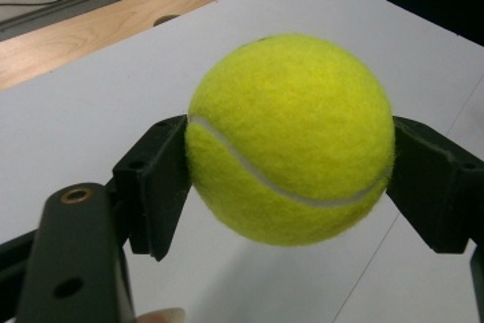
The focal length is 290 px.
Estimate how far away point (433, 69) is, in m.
0.331
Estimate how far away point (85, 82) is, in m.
0.254
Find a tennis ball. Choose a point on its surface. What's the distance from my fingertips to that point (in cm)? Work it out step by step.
Where the fingertips would meet: pixel (280, 148), depth: about 10.8 cm
Tennis ball: pixel (289, 129), depth: about 7.8 cm
Ahead = object depth - fingertip depth = 7.8 - 10.8 = -3.0 cm
Right of the fingertips: about 0.1 cm
Down from the fingertips: about -0.4 cm
Total distance = sqrt(ahead^2 + right^2 + down^2) = sqrt((-3.0)^2 + 0.1^2 + (-0.4)^2) = 3.0 cm
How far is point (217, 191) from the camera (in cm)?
9.2
